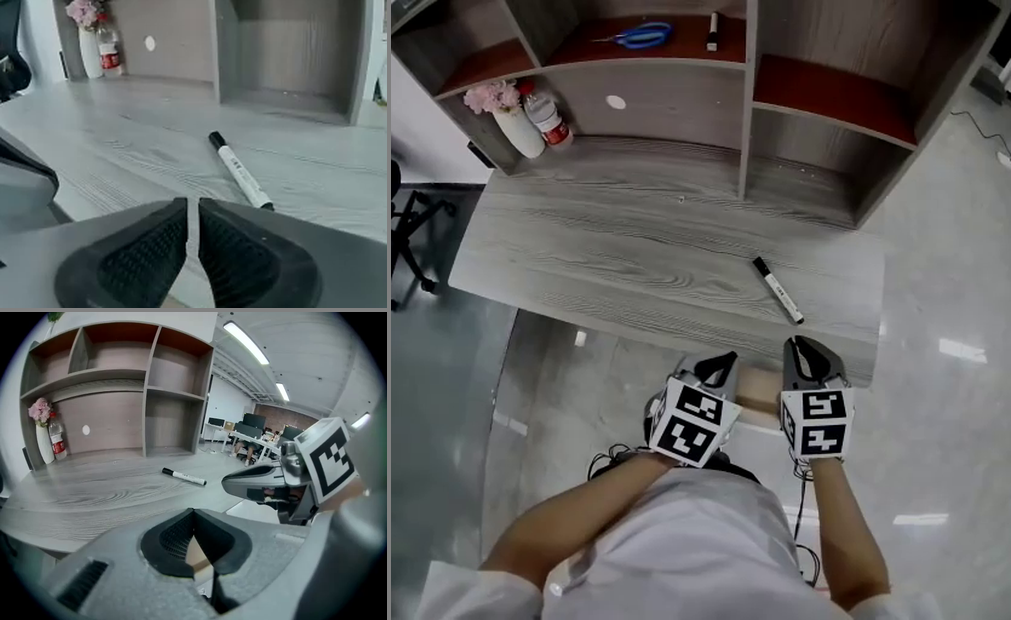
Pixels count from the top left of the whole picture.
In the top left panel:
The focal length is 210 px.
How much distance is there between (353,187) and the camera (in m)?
0.204

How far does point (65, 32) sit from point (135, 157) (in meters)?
0.656

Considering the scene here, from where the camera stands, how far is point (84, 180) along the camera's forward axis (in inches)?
9.95

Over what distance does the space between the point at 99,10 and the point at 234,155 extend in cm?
69.2

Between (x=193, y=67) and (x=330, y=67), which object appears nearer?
(x=330, y=67)

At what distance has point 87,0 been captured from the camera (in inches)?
20.55

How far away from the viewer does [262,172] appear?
0.245 m

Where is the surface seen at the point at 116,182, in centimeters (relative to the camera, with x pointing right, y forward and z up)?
(-9.3, 25.0, -3.7)

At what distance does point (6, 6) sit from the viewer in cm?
92.5

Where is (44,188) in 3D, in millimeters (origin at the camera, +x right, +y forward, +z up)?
(-89, 114, -26)

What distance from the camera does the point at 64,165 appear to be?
0.279 metres

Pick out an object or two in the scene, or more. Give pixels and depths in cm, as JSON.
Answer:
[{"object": "marker", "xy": [239, 171], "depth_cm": 23.3}]

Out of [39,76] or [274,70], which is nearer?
[274,70]

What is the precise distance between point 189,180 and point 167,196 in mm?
32

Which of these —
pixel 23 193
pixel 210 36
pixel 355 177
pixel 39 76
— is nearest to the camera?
pixel 23 193

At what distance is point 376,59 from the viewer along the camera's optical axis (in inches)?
12.74

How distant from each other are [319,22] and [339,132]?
0.760 feet

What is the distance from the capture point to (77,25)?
58.6 cm
